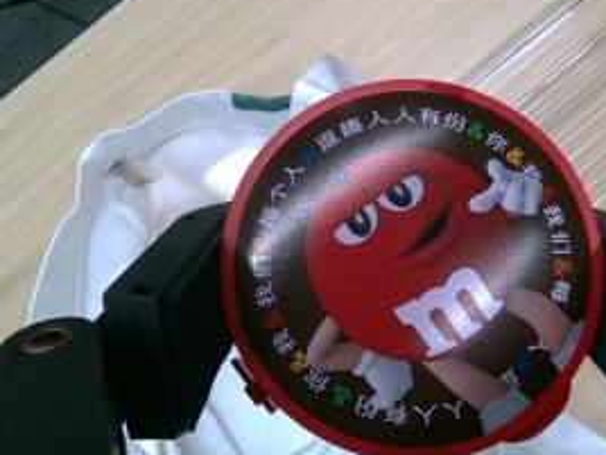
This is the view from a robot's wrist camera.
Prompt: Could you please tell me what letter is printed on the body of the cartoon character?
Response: A white lowercase letter "m" is printed on its body.

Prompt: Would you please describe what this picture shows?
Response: A black gripper holds a round, red-rimmed container decorated with a red cartoon candy character above an open white fabric bag on a light wood-grain surface.

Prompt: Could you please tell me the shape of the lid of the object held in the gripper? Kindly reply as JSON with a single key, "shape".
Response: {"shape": "round"}

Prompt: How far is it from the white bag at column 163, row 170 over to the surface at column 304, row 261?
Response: 257 mm

